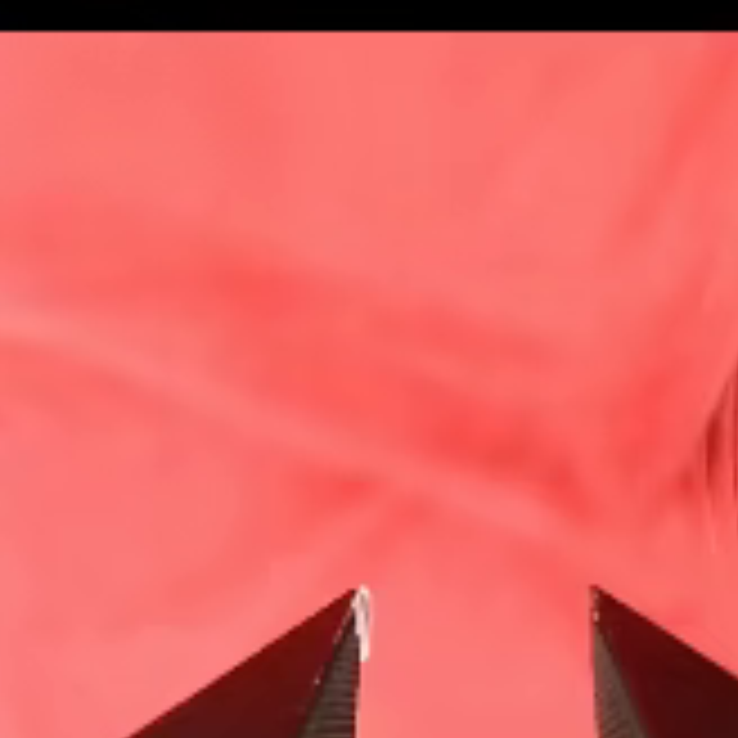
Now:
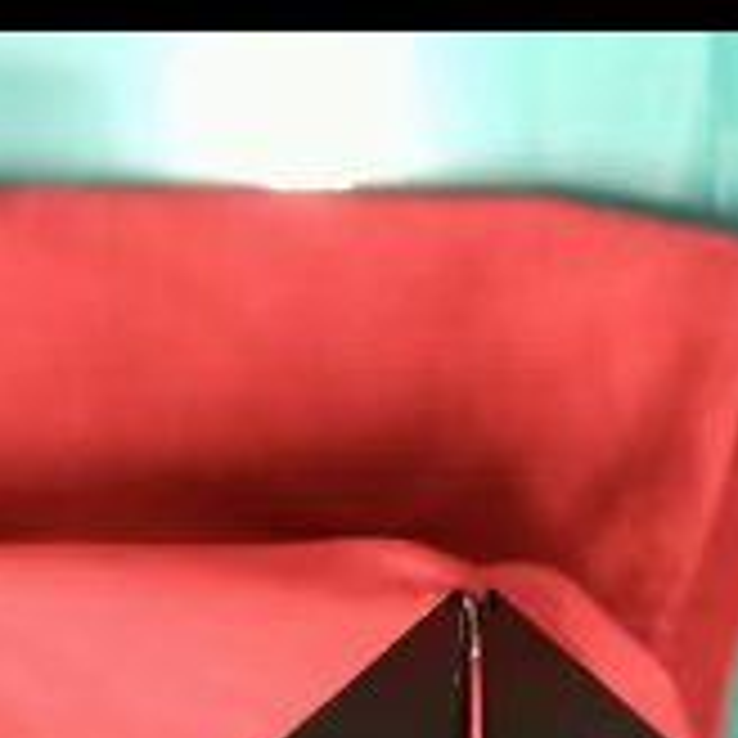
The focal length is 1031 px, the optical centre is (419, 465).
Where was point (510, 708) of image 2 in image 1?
on the gripper
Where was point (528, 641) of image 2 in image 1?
on the gripper
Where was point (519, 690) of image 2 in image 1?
on the gripper
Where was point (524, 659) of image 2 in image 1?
on the gripper
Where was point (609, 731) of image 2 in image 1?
on the gripper
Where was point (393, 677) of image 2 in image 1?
on the gripper
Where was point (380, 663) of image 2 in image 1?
on the gripper
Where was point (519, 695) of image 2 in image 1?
on the gripper
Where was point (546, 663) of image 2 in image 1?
on the gripper
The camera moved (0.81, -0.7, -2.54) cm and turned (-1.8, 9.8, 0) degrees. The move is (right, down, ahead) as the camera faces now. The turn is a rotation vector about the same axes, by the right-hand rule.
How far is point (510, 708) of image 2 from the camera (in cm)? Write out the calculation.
Match in image 1: it moves with the camera, so can't triangulate
Depth ≈ 12.5 cm
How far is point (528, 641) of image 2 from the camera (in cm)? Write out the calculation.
Match in image 1: it moves with the camera, so can't triangulate
Depth ≈ 14.2 cm
